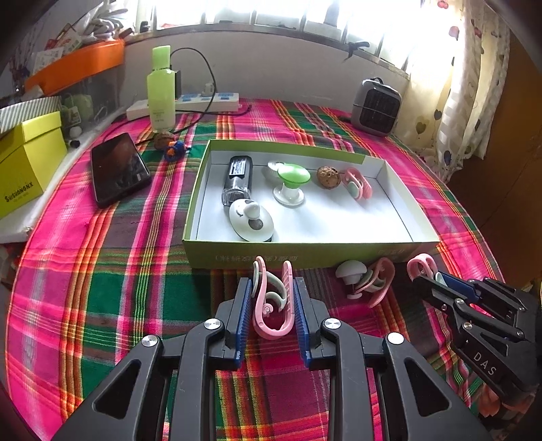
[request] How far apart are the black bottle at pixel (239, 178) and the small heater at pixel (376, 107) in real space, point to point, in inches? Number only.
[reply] 15.8
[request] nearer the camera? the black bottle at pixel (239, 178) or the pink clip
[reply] black bottle
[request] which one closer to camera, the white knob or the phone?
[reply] white knob
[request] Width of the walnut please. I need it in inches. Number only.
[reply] 1.0
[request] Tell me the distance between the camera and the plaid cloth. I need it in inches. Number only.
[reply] 5.3
